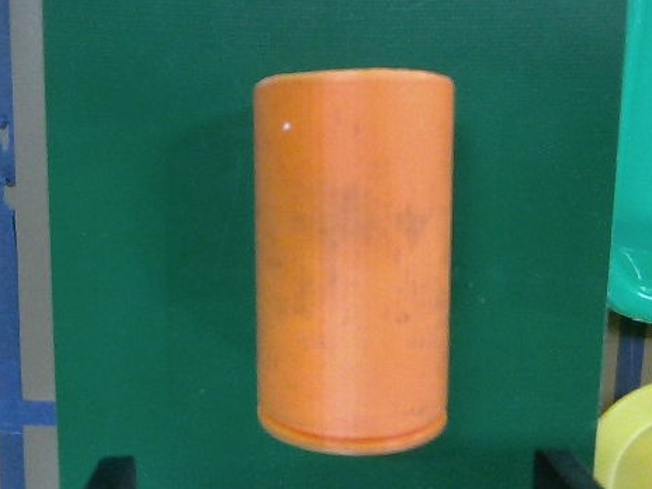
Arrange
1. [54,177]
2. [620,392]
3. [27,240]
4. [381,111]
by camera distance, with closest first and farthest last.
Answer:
1. [381,111]
2. [54,177]
3. [27,240]
4. [620,392]

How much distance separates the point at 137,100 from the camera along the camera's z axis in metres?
0.164

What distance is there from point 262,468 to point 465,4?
13.5cm

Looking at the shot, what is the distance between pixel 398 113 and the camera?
0.132m

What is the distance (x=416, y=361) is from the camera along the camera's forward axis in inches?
5.64

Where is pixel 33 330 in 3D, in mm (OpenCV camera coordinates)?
(-112, 33, 242)

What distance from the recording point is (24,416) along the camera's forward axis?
0.247 meters

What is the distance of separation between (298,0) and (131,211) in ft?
0.228

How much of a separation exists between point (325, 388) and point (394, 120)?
0.190 ft

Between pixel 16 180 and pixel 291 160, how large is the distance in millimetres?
146

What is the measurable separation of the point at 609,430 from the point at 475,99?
0.428 ft

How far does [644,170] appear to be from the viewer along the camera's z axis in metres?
0.243

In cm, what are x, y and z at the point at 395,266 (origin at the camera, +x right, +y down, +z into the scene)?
(1.4, 0.5, 13.7)

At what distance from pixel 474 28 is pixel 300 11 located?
0.045 m

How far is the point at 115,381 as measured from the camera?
0.175m

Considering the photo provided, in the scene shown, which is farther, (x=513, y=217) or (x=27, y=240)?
(x=27, y=240)

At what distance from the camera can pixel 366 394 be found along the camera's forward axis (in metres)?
0.139

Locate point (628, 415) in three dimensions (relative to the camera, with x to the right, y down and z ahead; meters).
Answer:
(0.103, 0.058, 0.228)

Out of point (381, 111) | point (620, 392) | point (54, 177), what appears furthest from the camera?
point (620, 392)

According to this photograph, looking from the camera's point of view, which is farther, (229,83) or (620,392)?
(620,392)

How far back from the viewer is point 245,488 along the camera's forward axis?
0.598 feet

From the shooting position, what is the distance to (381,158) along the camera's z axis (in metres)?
0.132

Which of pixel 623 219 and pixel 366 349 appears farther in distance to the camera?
pixel 623 219
